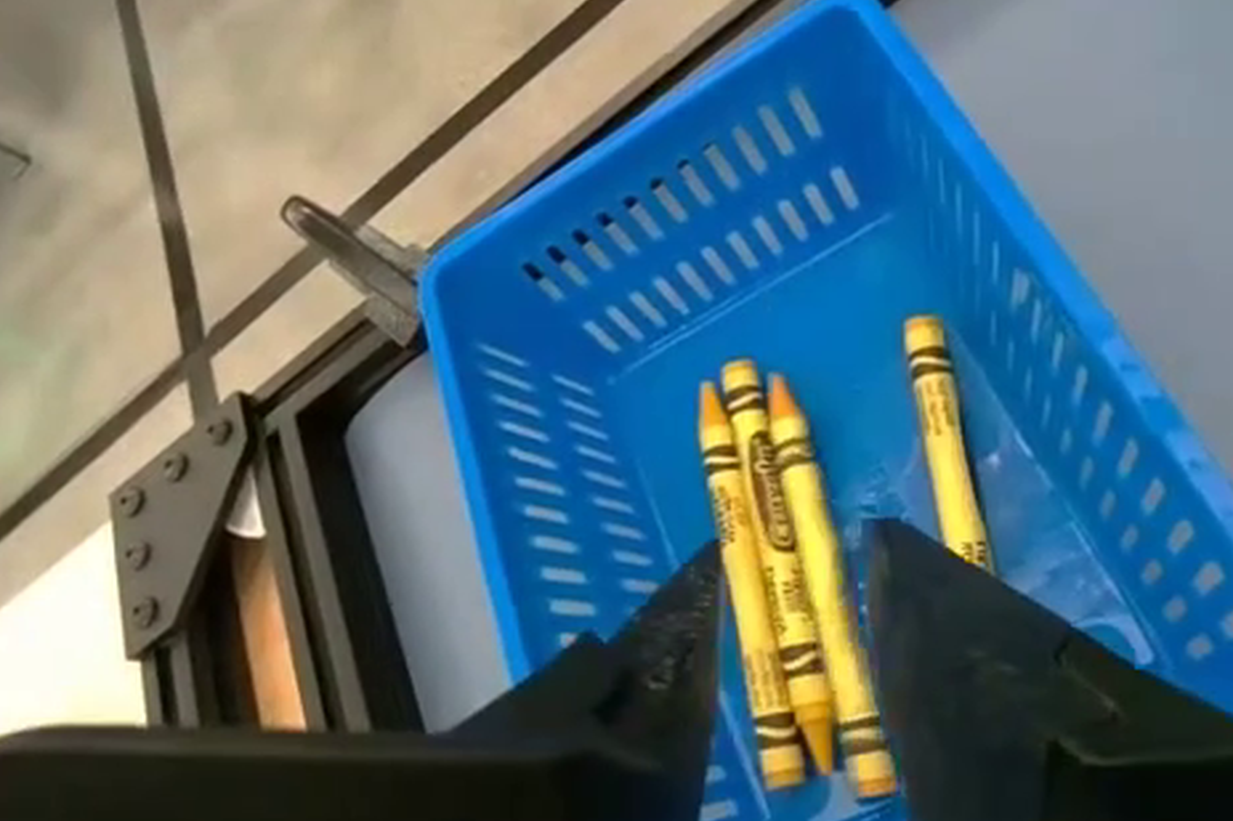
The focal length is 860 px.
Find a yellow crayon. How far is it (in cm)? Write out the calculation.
Location: (867, 761)
Edge pixels: (774, 375), (876, 796)
Size in pixels = √((876 − 774)² + (796 − 375)²) = 433 px
True size ≈ 9.3 cm
Distance = focal length × true size ÷ size in pixels = 860 × 9.3 ÷ 433 = 18.5 cm
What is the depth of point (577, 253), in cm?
20.0
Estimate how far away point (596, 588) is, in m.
0.18
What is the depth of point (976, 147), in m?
0.15
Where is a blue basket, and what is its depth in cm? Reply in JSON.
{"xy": [798, 208], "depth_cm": 20.6}
